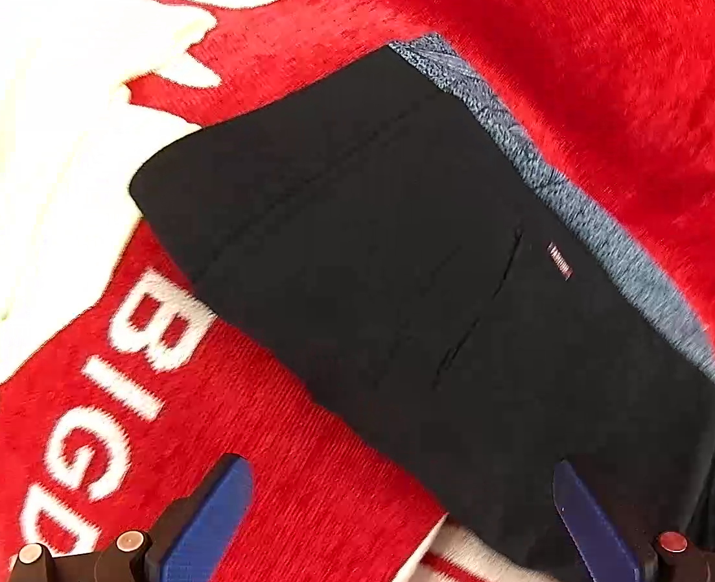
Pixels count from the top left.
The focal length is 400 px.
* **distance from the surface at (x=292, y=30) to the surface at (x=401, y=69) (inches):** 3.0
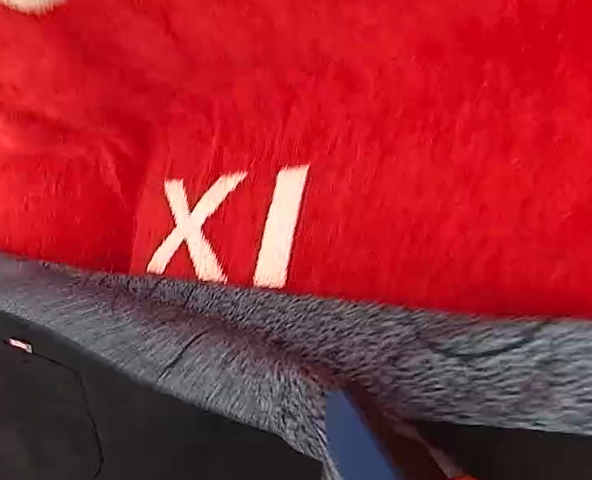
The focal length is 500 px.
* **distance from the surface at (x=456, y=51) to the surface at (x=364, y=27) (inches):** 1.2
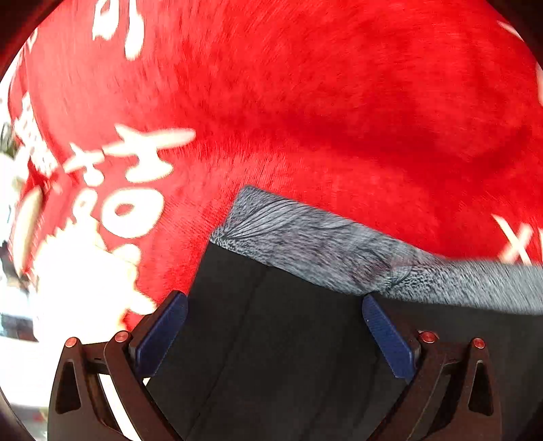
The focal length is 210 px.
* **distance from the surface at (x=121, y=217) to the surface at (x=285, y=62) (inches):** 8.4
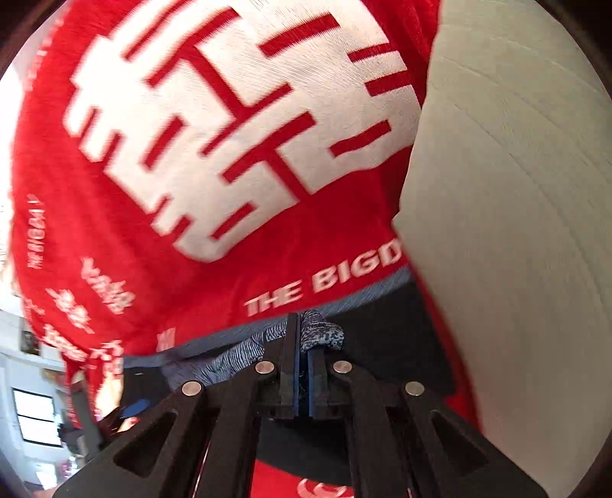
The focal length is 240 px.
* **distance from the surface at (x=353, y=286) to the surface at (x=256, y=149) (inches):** 6.6
